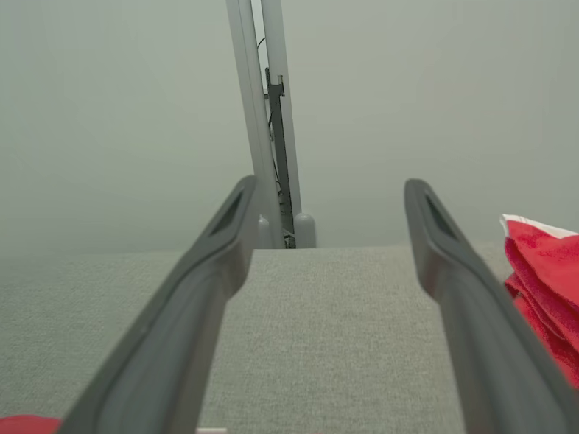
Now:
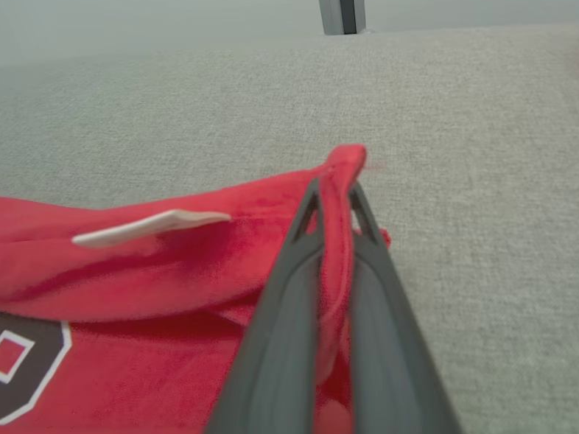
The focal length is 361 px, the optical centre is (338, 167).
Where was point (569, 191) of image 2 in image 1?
out of view
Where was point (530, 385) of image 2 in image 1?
out of view
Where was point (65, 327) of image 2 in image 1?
out of view
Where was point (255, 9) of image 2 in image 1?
[193, 193]
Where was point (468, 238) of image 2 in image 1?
out of view
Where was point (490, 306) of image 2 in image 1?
out of view
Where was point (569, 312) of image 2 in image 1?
out of view
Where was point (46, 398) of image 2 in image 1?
out of view
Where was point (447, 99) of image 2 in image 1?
[357, 378]
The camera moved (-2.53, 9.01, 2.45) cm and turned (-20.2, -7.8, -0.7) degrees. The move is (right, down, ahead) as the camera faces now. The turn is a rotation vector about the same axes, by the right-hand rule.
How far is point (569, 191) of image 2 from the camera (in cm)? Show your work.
Same point in image 1: out of view, so can't triangulate
Depth: about 16.0 cm
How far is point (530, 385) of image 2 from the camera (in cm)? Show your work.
Same point in image 1: out of view, so can't triangulate
Depth: about 10.9 cm
